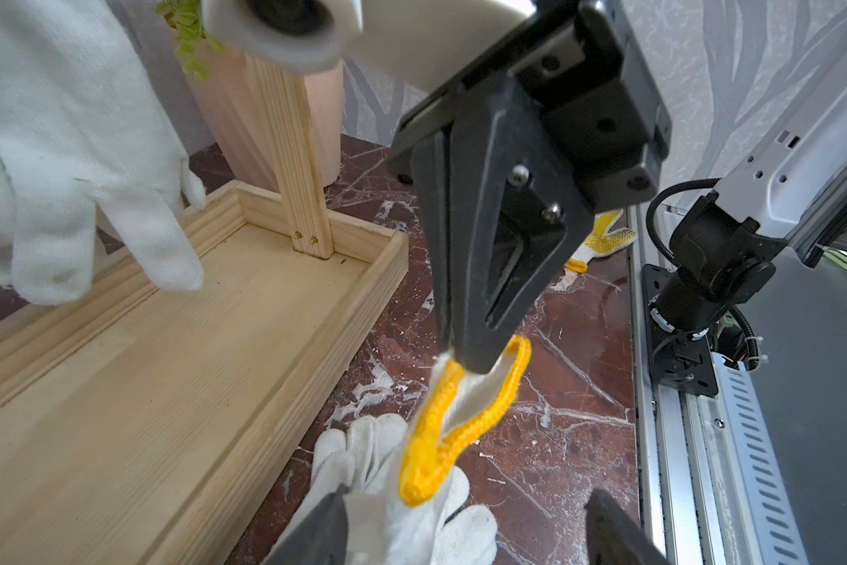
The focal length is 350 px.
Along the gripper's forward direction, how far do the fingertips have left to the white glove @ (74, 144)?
147 mm

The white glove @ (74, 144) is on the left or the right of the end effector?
left

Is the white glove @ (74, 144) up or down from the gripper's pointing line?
up

